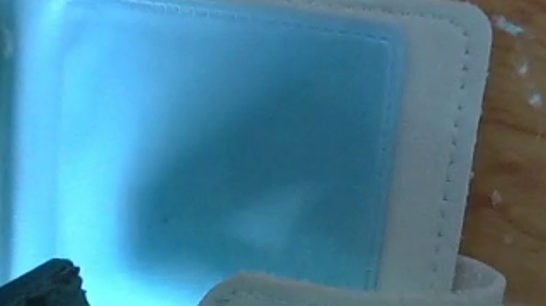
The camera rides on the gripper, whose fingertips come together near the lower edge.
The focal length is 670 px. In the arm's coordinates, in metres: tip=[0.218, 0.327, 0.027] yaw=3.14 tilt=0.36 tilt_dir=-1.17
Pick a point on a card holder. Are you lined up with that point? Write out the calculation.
Card holder: at (245, 150)
Spot straight below the gripper: (355, 298)
Error right in the picture ~ -0.018 m
Error up in the picture ~ 0.019 m
Picture right, in the arm's axes = (cos(yaw), sin(yaw)) = (cos(3.14), sin(3.14)) = (-1.000, 0.002)
Picture up, in the arm's axes = (-sin(yaw), cos(yaw)) = (-0.002, -1.000)
Move = error right * picture right + error up * picture up = -0.018 * (-1.000, 0.002) + 0.019 * (-0.002, -1.000) = (0.018, -0.019) m
New position = tip + move = (0.218, 0.327) + (0.018, -0.019) = (0.236, 0.308) m
Length of the move = sqrt(0.018**2 + (-0.019)**2) = 0.026 m
Lined up (within 0.02 m)? 0.026 >= 0.02, so no
